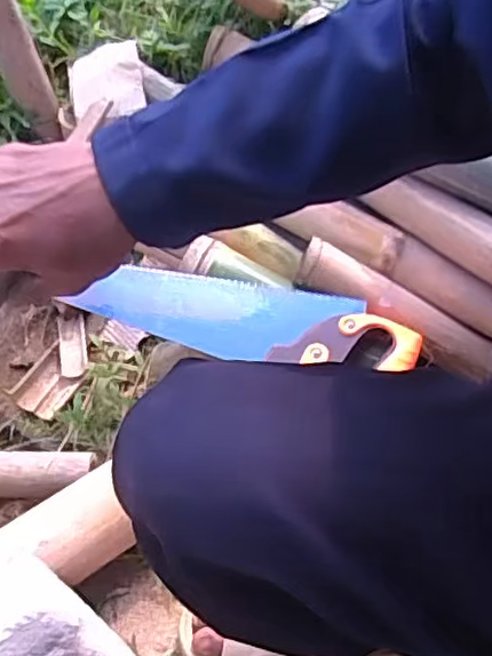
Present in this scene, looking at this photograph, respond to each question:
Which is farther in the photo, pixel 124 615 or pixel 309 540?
pixel 124 615

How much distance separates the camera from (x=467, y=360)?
2.578 ft

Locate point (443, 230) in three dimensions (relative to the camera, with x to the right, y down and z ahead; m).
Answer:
(0.220, -0.108, 0.772)

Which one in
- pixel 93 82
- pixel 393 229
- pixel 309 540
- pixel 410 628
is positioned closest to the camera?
pixel 309 540

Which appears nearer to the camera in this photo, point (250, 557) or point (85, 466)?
point (250, 557)

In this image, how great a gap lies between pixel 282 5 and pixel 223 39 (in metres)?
0.098

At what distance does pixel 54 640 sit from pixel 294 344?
368mm

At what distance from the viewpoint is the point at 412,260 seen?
31.12 inches

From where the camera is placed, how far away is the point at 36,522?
692mm

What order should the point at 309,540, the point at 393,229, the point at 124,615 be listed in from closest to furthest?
the point at 309,540
the point at 124,615
the point at 393,229

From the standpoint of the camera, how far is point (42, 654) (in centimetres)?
56.2

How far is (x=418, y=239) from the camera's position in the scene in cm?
80.4

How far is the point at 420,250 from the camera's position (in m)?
0.794

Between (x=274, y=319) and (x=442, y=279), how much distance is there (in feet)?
0.639

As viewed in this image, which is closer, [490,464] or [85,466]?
[490,464]

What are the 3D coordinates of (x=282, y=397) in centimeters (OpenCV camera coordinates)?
(1.9, 3.6, 35.8)

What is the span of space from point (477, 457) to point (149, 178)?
230 mm

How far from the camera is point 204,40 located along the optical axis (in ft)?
3.578

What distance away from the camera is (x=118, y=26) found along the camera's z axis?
43.26 inches

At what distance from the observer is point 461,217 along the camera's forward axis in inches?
29.59

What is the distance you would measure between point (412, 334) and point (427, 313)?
46 millimetres

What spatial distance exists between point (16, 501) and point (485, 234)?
592 millimetres

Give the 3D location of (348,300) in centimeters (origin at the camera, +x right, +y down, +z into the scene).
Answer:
(11.5, -3.1, 77.8)
